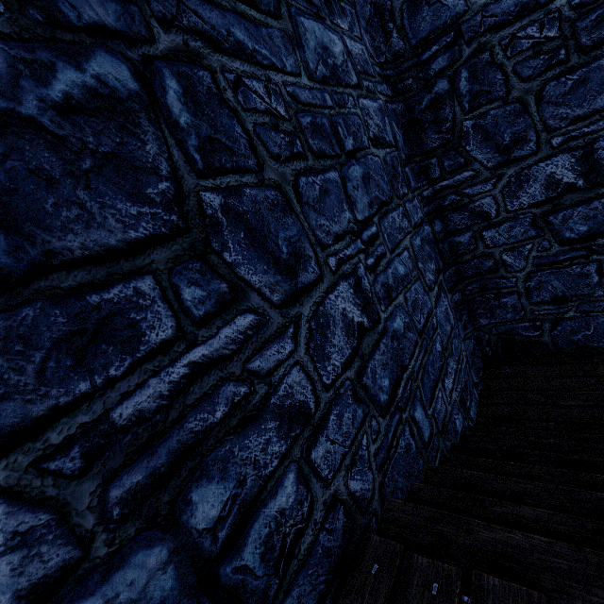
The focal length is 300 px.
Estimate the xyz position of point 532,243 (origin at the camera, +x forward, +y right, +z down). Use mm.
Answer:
(4332, 3310, -833)

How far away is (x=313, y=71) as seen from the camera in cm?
262

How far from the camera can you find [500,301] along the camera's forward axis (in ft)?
16.0

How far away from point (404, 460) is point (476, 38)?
4.94 meters

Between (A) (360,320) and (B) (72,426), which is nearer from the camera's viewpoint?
(B) (72,426)

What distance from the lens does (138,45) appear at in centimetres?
138

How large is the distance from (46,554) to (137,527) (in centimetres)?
25

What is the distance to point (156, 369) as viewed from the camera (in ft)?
3.94

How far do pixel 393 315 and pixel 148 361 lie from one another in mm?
2355

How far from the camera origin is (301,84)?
242 cm

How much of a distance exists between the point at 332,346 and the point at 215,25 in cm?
212

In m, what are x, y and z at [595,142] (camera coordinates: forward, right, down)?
(3.59, 3.49, -1.89)

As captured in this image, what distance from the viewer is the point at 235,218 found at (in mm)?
1651

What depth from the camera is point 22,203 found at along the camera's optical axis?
97 centimetres

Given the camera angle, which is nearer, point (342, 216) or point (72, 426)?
point (72, 426)

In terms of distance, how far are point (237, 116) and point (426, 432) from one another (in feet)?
10.7

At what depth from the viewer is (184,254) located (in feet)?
4.53

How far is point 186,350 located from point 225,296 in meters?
0.33

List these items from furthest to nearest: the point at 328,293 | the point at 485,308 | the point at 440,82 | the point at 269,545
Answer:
the point at 485,308 > the point at 440,82 > the point at 328,293 > the point at 269,545

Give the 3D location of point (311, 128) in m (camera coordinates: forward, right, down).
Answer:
(2.43, 0.08, -1.39)

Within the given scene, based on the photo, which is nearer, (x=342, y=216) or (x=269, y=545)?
(x=269, y=545)

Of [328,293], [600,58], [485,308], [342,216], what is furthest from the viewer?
[485,308]

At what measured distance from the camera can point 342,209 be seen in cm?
258
